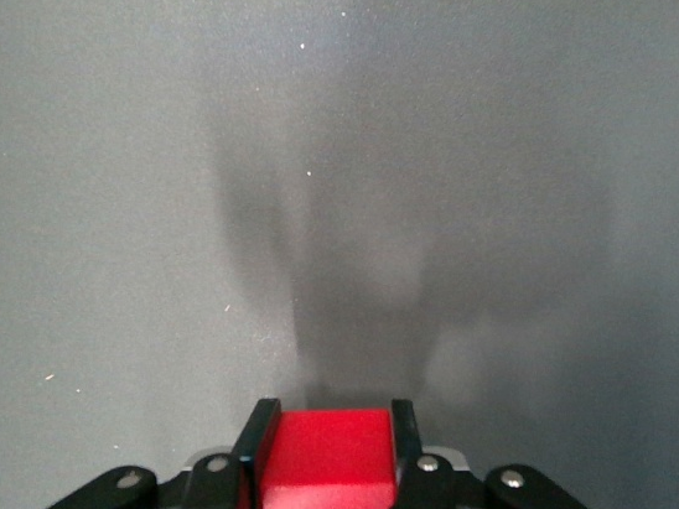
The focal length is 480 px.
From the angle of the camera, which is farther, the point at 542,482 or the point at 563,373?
the point at 563,373

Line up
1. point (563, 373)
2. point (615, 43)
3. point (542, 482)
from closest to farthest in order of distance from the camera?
point (542, 482) < point (615, 43) < point (563, 373)

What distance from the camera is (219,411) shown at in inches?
7.52

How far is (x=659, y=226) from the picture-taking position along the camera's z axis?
169mm

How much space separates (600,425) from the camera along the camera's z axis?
0.603 ft

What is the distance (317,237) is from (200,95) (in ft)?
0.210

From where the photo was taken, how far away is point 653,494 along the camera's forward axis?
0.188m

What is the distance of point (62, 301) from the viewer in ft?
0.611

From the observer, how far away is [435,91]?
0.540 feet

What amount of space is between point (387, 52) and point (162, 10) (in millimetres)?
77

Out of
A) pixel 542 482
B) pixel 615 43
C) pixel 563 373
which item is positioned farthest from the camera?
pixel 563 373

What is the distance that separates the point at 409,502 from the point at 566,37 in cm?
15.2

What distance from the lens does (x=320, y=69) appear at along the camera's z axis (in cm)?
16.6

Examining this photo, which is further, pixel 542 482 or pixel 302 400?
pixel 302 400

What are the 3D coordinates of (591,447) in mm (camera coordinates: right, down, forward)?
(101, 78, 186)

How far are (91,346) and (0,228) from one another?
0.179 feet

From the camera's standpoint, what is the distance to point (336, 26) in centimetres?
16.3

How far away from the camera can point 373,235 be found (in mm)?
175

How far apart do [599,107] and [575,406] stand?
0.113 meters

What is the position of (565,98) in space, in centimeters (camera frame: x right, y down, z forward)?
(7.8, -5.4, 16.3)

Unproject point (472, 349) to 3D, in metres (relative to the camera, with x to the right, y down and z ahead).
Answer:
(0.051, 0.037, 0.181)

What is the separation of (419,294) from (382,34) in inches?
3.62
